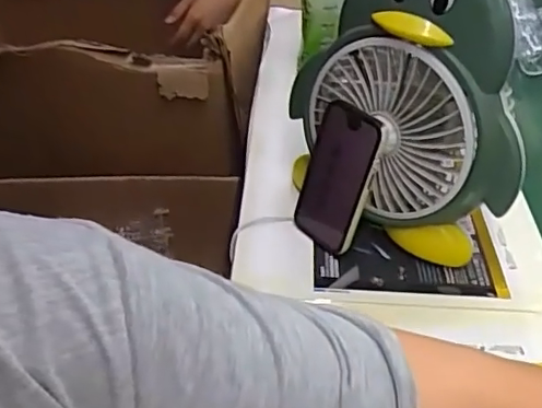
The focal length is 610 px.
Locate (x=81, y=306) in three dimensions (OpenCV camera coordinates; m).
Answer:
(-0.072, 0.039, 0.232)

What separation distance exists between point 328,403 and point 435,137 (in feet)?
1.154

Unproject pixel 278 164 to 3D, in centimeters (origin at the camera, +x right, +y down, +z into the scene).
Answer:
(1.1, -6.0, 92.6)

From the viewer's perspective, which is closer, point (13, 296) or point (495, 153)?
point (13, 296)

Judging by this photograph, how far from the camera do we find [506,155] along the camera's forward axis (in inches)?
21.44

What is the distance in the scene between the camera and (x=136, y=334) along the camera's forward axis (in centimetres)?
23.8

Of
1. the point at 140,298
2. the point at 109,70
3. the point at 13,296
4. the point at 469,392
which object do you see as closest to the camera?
the point at 13,296

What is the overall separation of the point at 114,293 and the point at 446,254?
459mm

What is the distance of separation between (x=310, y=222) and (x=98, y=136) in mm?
466

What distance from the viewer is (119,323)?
0.235 m

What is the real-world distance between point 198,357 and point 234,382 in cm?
2.0

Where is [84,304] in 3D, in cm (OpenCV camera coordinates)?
(-7.1, 3.8, 23.3)

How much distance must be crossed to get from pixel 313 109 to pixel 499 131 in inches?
7.98

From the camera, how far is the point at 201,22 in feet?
3.546

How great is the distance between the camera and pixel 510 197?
22.48 inches

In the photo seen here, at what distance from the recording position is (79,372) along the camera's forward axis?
23.0 centimetres

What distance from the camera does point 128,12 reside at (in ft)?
4.057

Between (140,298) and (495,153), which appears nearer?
(140,298)

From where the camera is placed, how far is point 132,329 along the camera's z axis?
23.7cm

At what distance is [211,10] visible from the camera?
3.548 ft

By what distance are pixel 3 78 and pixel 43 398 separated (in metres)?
0.816

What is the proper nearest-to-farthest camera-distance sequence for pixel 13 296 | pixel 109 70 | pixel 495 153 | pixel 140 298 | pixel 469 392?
pixel 13 296, pixel 140 298, pixel 469 392, pixel 495 153, pixel 109 70
